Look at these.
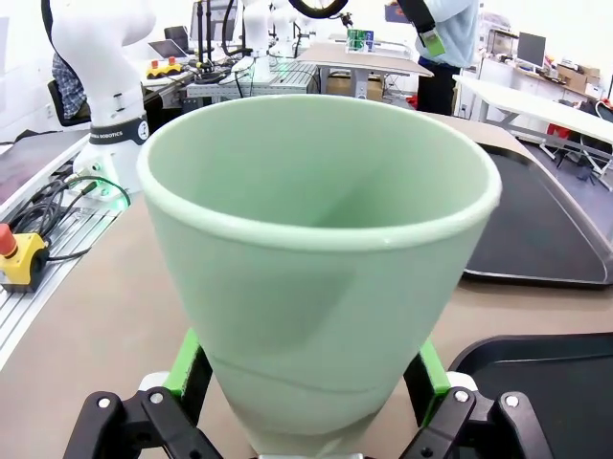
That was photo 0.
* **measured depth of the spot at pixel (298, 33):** 3.112 metres
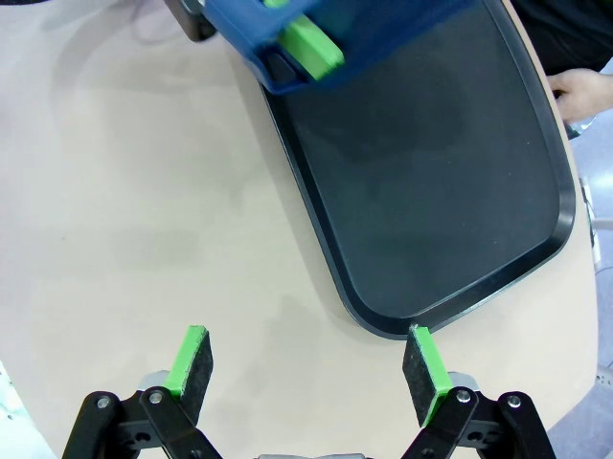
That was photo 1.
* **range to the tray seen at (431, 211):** 0.254 metres
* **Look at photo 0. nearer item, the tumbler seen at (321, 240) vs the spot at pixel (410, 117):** the tumbler seen at (321, 240)
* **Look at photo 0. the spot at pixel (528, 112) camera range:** 0.951 metres
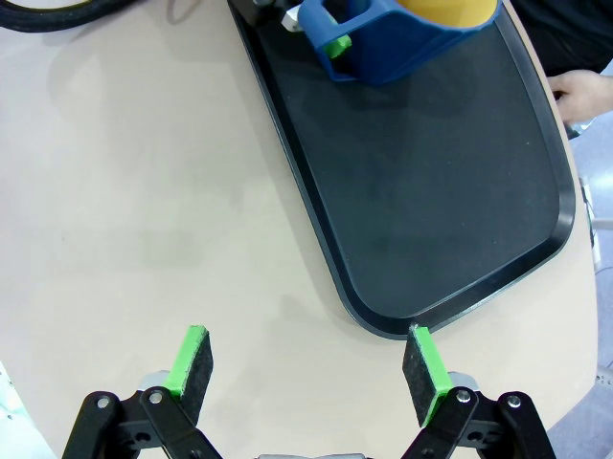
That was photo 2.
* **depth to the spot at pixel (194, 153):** 0.226 metres
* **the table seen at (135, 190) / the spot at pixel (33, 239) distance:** 0.099 metres
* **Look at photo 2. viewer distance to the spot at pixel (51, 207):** 0.209 metres
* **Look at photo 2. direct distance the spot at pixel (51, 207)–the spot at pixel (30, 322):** 0.097 metres
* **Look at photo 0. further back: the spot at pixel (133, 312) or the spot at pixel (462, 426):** the spot at pixel (133, 312)
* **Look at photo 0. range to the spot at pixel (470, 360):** 0.197 metres
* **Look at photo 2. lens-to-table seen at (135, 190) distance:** 0.220 metres
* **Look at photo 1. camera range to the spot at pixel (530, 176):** 0.271 metres
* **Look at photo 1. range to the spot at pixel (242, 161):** 0.232 metres
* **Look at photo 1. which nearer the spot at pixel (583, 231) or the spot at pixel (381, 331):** the spot at pixel (381, 331)
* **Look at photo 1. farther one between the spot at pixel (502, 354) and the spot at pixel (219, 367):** the spot at pixel (502, 354)
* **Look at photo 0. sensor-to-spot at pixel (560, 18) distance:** 2.781 metres
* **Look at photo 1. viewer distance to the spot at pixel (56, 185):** 0.208 metres
